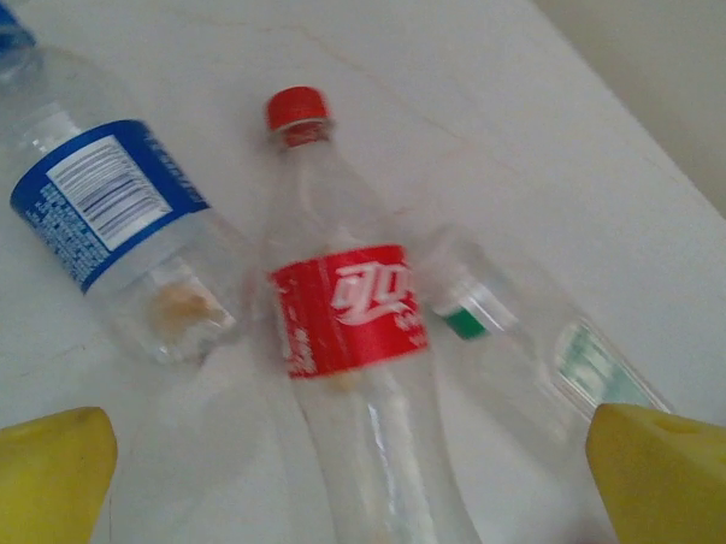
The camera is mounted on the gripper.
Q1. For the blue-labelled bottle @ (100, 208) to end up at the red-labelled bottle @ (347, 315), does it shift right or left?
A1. Right

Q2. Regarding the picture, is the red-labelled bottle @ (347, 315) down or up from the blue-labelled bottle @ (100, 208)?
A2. Down

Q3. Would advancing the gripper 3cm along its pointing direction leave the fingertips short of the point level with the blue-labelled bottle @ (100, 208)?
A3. Yes

